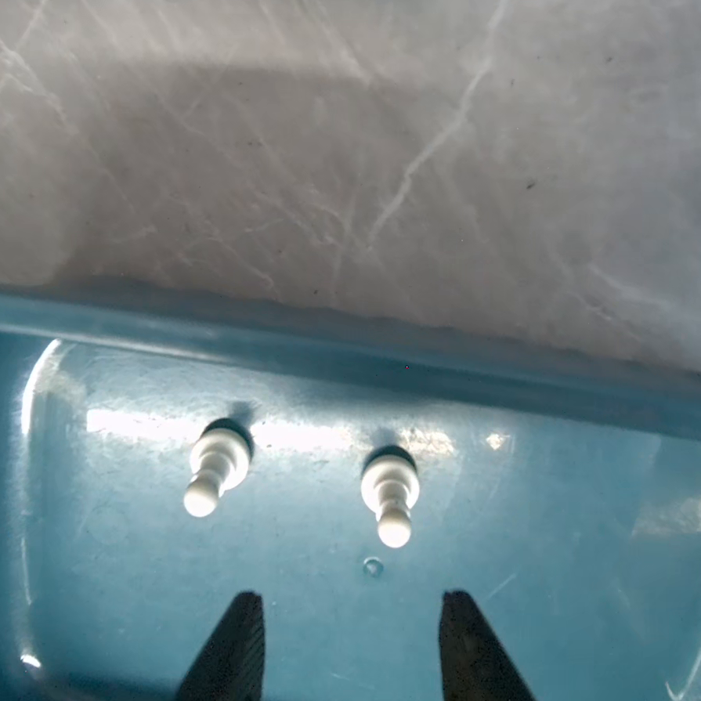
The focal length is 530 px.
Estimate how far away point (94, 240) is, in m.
0.137
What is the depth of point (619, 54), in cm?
12.5
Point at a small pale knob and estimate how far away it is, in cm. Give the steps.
Position in the image: (219, 455)
Endpoints: (183, 499), (242, 435)
Apparent size = sqrt((242 - 183)^2 + (499 - 435)^2) = 87 px
Actual size ≈ 2.3 cm
Distance = focal length * actual size / apparent size = 530 * 2.3 / 87 = 14.0 cm
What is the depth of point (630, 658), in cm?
16.6
